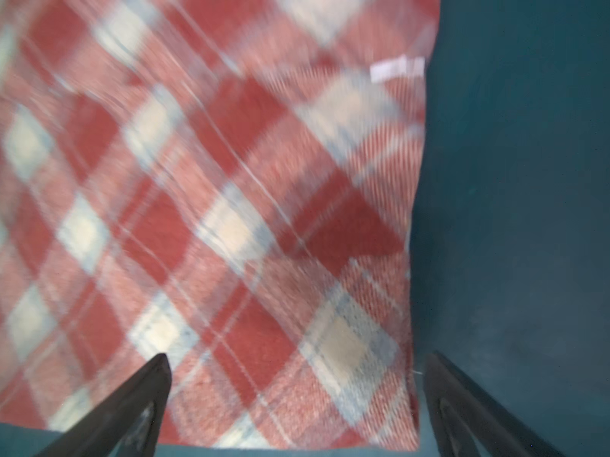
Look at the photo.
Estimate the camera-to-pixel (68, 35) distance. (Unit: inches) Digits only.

7.6

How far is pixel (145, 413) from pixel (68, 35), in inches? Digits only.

10.6

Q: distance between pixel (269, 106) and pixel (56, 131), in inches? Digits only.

7.4

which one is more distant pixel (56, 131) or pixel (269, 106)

pixel (56, 131)

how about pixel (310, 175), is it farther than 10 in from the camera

no

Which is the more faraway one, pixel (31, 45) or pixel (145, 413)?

pixel (31, 45)

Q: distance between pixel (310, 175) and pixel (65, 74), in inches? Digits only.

8.7

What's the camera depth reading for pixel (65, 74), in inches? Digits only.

7.7

